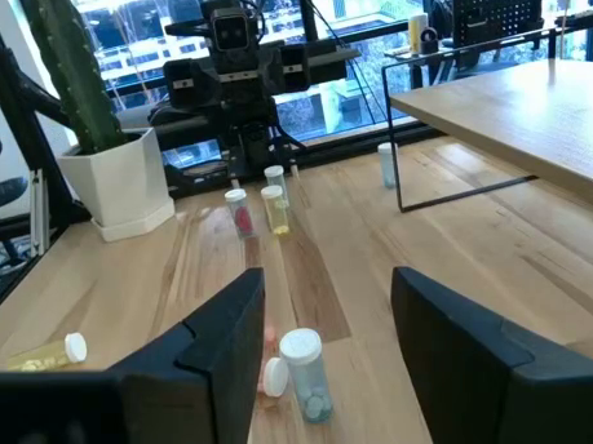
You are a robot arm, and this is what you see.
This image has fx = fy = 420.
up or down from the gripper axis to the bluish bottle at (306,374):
down
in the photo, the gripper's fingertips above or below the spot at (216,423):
above
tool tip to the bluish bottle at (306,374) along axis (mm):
112
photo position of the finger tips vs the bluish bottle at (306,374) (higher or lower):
higher
